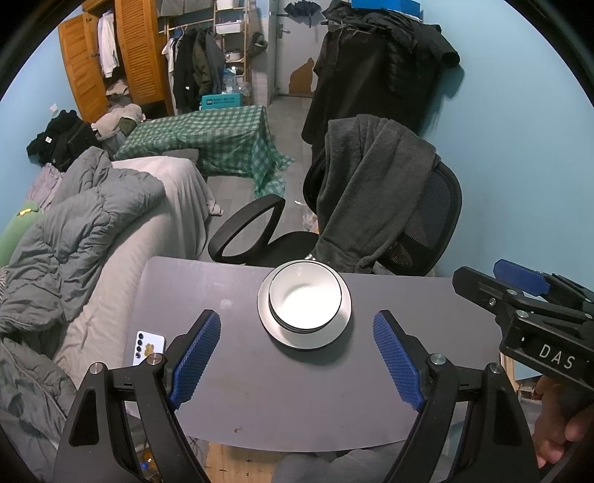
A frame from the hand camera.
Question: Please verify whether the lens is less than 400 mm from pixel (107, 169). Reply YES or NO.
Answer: NO.

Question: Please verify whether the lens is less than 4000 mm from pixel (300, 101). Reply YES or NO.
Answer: YES.

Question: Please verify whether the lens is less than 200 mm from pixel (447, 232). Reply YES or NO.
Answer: NO.

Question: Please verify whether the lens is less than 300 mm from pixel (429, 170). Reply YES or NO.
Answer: NO.

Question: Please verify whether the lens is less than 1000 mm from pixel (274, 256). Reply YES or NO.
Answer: YES.

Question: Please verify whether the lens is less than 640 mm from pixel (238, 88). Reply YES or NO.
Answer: NO.

